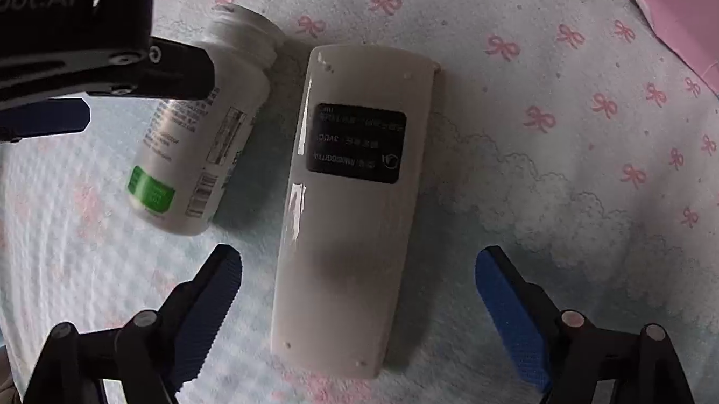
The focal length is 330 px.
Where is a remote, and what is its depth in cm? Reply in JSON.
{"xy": [351, 203], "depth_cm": 13.3}
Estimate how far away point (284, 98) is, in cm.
15.7
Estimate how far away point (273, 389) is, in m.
0.153
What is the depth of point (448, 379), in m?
0.136
